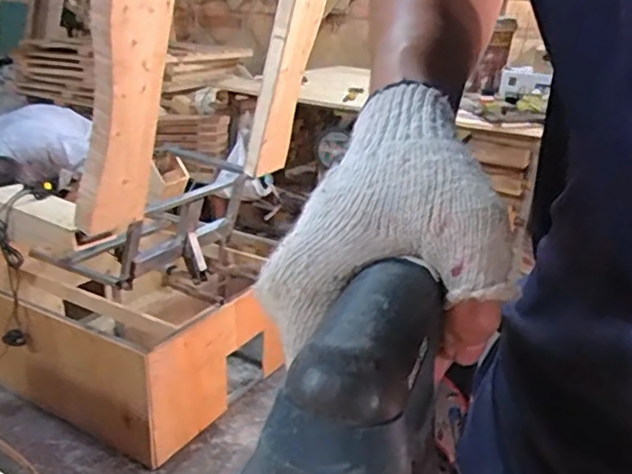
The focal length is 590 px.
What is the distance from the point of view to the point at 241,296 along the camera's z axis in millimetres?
1642

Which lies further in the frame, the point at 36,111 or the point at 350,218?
the point at 36,111

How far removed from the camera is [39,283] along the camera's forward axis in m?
1.703

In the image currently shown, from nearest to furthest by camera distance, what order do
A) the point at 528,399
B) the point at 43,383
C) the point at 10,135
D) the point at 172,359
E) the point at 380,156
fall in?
the point at 380,156
the point at 528,399
the point at 172,359
the point at 43,383
the point at 10,135

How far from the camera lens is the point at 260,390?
1.788 m

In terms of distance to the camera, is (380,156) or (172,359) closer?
(380,156)

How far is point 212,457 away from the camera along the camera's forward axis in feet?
5.011

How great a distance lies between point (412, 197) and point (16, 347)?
1.649 meters

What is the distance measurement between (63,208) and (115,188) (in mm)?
309

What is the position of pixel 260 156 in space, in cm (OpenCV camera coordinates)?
(-16.2, -22.9, 173.2)

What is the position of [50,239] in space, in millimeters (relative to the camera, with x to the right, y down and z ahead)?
(-670, 7, 1501)

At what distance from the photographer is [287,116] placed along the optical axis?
1.728m

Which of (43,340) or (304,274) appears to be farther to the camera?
(43,340)

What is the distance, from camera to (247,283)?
5.796 ft

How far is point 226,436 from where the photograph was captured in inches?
62.83

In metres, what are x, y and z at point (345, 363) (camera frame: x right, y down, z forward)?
(0.007, 0.032, 0.147)

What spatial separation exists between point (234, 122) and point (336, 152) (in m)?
0.472

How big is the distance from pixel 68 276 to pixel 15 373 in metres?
0.468

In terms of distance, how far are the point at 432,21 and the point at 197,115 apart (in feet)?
7.416

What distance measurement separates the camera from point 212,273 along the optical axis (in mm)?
1902

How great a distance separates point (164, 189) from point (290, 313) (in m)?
1.842

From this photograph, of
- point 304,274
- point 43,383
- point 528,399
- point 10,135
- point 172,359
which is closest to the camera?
point 304,274

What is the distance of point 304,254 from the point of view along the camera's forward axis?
0.694 feet
